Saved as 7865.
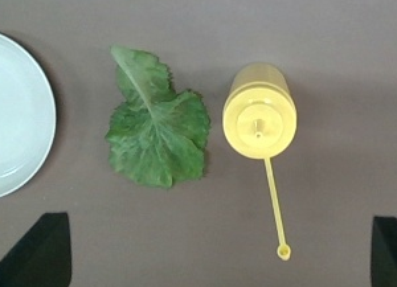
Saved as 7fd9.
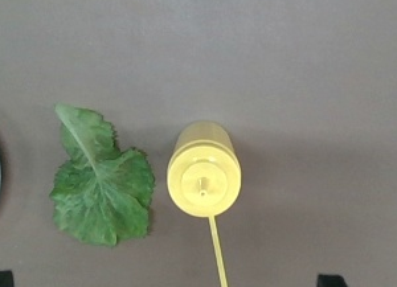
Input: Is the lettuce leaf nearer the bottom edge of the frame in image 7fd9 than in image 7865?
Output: yes
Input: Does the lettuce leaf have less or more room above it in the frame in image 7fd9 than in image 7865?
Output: more
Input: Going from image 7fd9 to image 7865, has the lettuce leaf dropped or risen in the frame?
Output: risen
